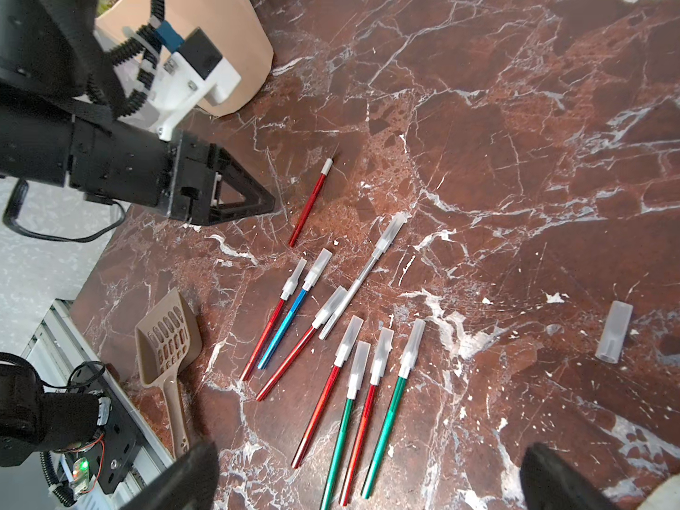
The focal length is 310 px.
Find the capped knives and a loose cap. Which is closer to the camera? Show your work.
Capped knives: at (389, 423), depth ≈ 26.1 cm
Loose cap: at (613, 337), depth ≈ 21.5 cm
Depths: 21.5 < 26.1
Closer to the camera: loose cap
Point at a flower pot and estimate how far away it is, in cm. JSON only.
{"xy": [249, 55], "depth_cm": 47.9}
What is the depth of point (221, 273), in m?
0.42
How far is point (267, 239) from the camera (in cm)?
40.2
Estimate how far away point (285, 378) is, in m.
0.33
